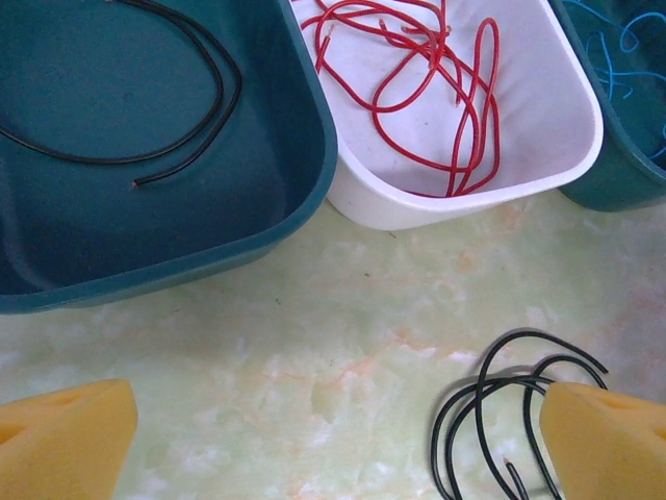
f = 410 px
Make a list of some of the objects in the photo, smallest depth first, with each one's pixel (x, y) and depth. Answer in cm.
1. dark teal plastic bin: [90, 77]; 22.4 cm
2. black wire: [483, 388]; 22.7 cm
3. dark teal plastic bin: [622, 176]; 23.8 cm
4. white plastic bin: [552, 130]; 24.7 cm
5. red wire: [479, 99]; 28.9 cm

